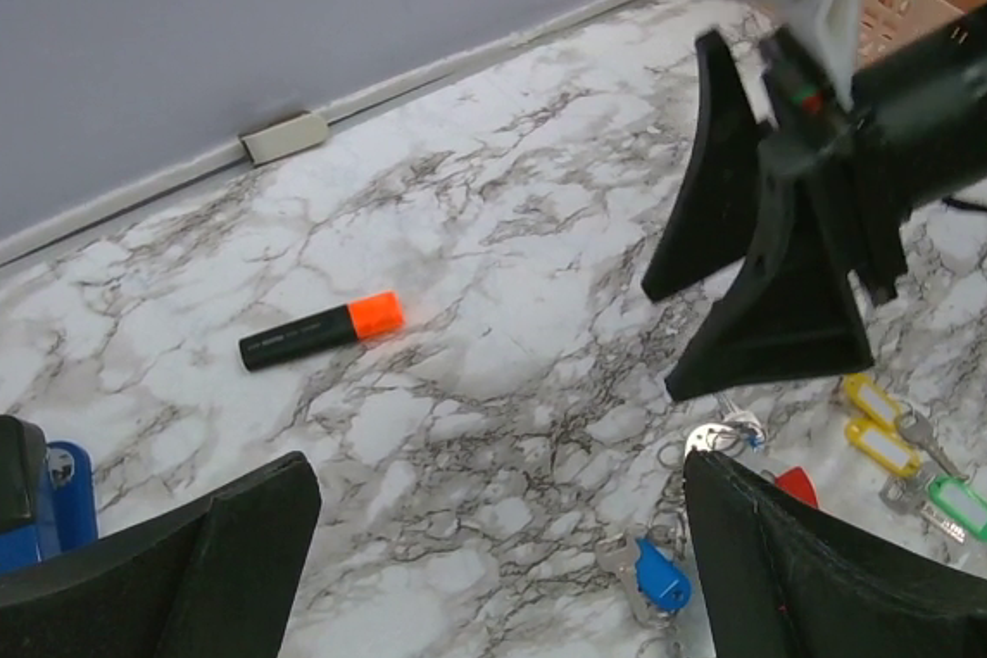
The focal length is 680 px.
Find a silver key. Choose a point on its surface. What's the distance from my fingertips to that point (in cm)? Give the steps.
Where the fingertips would meet: at (499, 466), depth ≈ 14.9 cm
Silver key: at (915, 429), depth ≈ 43.6 cm
Forward = object depth - fingertip depth = 43.6 - 14.9 = 28.7 cm
Right of the fingertips ≈ 25.6 cm
Down from the fingertips ≈ 1.2 cm
Total distance = √(forward² + right² + down²) = √(28.7² + 25.6² + 1.2²) = 38.5 cm
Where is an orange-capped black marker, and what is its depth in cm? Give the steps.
Location: (344, 325)
Edges: (241, 357), (401, 307)
Size in the image = √((401 - 241)² + (357 - 307)²) = 168 px
Physical size ≈ 10.6 cm
Depth = focal length × physical size / size in the image = 680 × 10.6 / 168 = 42.9 cm
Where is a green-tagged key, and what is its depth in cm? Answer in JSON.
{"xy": [949, 493], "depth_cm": 41.3}
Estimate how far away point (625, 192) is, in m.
0.532
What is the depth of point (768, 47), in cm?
23.9
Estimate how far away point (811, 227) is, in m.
0.217
